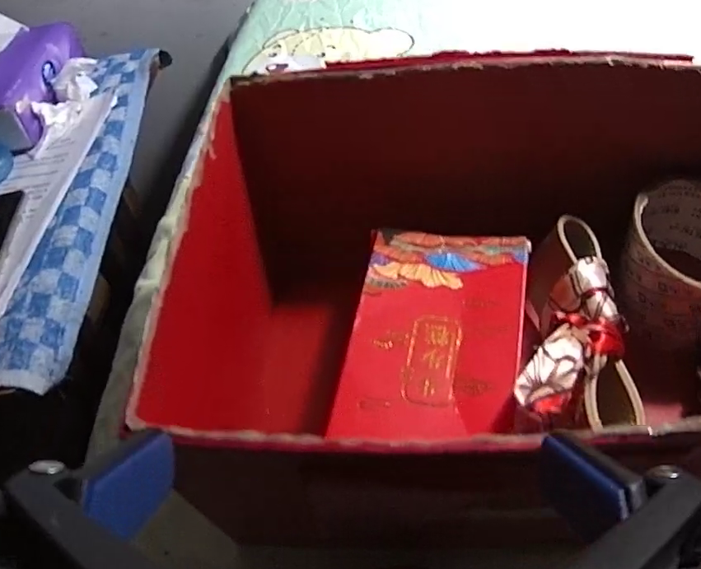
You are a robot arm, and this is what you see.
* **measured depth of the bed at [509, 4] (centimeters):** 54.5
* **viewer distance to the red box at [212, 235] (centimeters):** 26.0
* **camera range to the spot at [511, 384] (centimeters):** 25.7
* **the spot at [412, 97] camera range (centimeters):** 28.6
* **the spot at [161, 12] compared to the spot at [511, 113], nearer:** spot at [511, 113]
* **the spot at [352, 146] depth (centimeters):** 31.2
